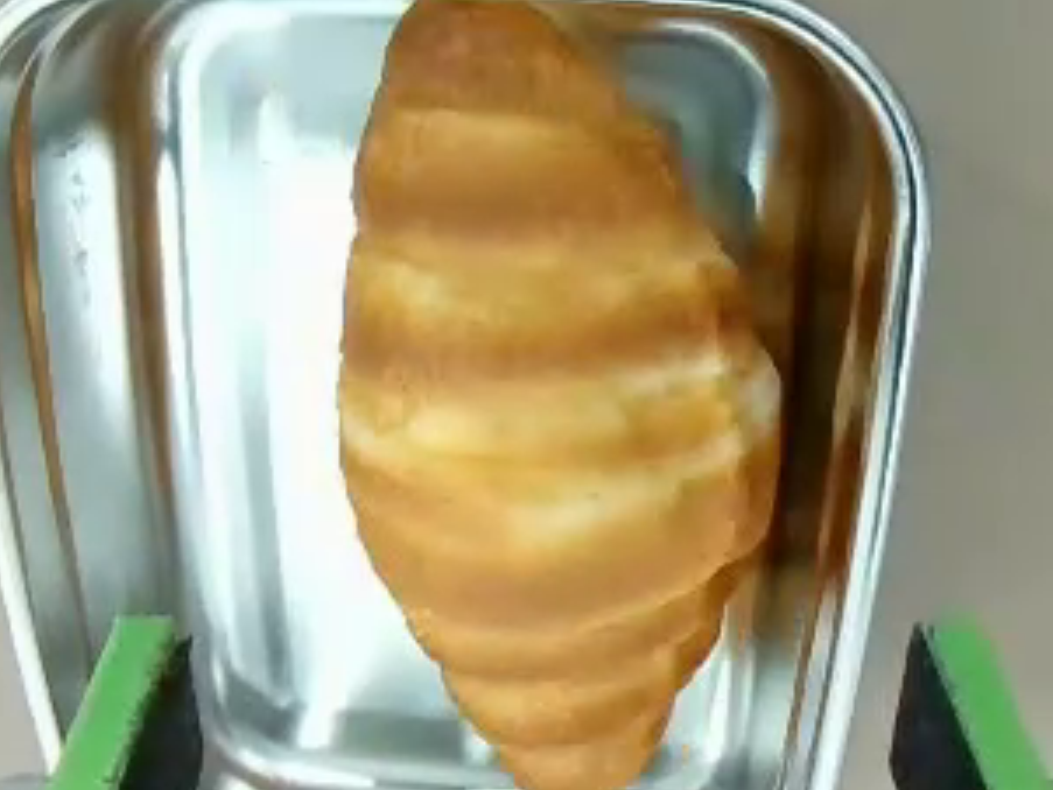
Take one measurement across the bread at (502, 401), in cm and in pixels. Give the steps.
Physical span ≈ 6.5 cm
Opposite edges: (341, 401), (778, 401)
Span in pixels = 778 − 341 = 437 px
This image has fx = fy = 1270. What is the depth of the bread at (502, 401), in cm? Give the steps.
Depth = focal length × physical span ÷ span in pixels = 1270 × 6.5 ÷ 437 = 18.9 cm
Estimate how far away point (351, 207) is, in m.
0.21
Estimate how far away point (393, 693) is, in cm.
24.1
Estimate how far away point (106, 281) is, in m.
0.19
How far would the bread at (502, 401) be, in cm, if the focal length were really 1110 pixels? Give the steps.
Depth = focal length × physical span ÷ span in pixels = 1110 × 6.5 ÷ 437 = 16.5 cm
